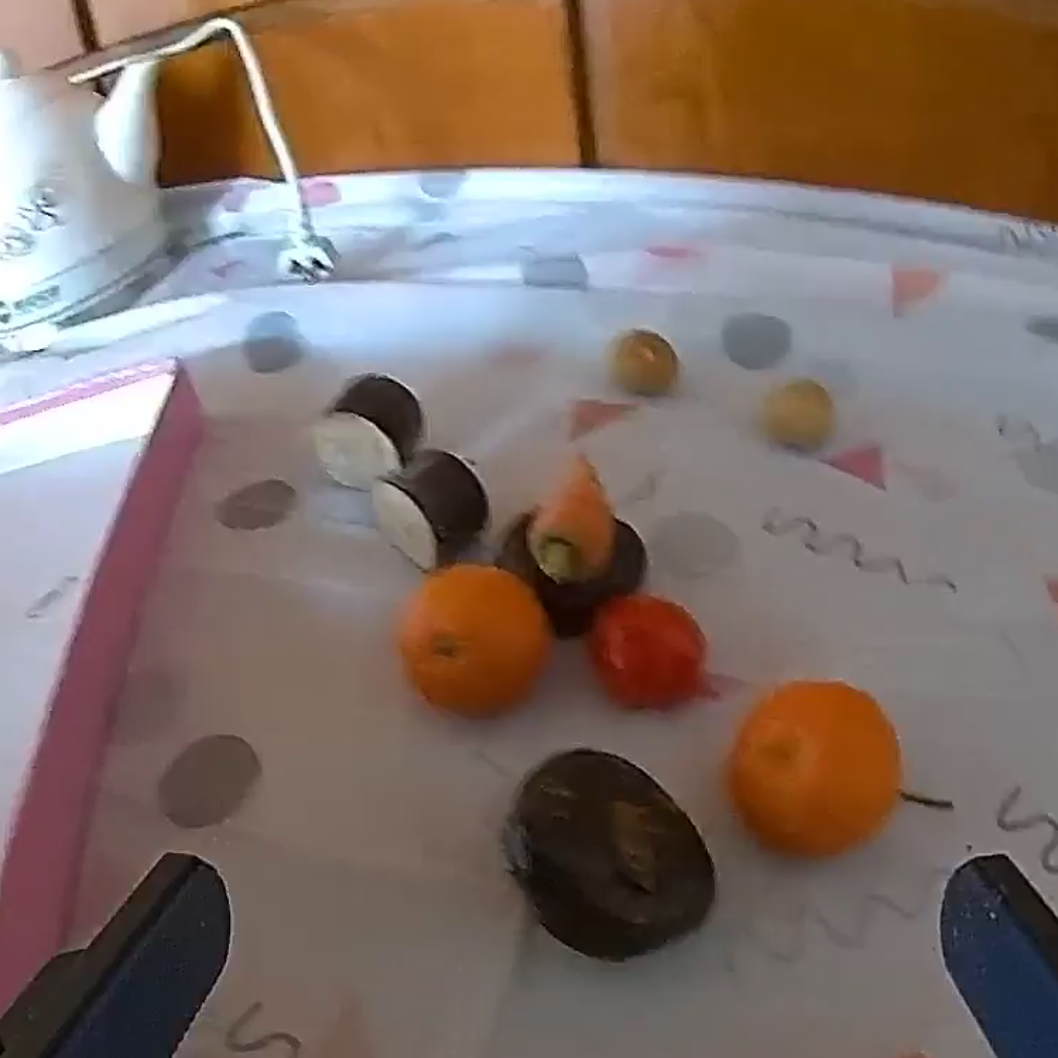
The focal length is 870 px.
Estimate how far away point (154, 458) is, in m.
0.293
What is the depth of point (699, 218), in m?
0.434
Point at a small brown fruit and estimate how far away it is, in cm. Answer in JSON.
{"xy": [801, 415], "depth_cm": 30.3}
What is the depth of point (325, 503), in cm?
30.5
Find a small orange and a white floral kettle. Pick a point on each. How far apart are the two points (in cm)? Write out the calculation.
Small orange: pixel (817, 747), depth ≈ 18.5 cm
White floral kettle: pixel (40, 205), depth ≈ 40.7 cm
Difference in the image plane ≈ 46.3 cm
Depth difference = 40.7 - 18.5 = 22.2 cm
Distance = √(difference in the image plane² + depth difference²) = √(46.3² + 22.2²) = 51.3 cm
